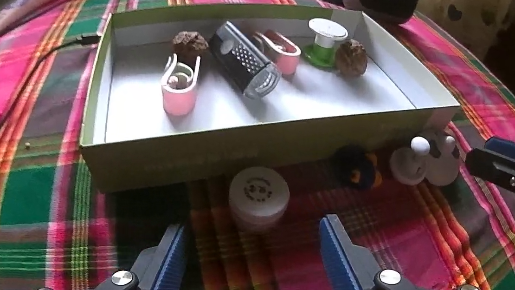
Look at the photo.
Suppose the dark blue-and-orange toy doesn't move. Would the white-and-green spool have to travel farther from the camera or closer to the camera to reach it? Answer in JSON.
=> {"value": "closer"}
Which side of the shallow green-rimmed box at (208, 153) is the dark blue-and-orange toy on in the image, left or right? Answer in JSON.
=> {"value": "right"}
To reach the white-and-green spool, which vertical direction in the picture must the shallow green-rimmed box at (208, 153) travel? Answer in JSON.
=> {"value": "up"}
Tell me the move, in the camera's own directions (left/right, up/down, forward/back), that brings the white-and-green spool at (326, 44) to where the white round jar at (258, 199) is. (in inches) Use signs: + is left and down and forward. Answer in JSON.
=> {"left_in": 2.3, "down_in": 4.3, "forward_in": -3.9}
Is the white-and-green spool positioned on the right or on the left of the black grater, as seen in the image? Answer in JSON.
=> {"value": "right"}
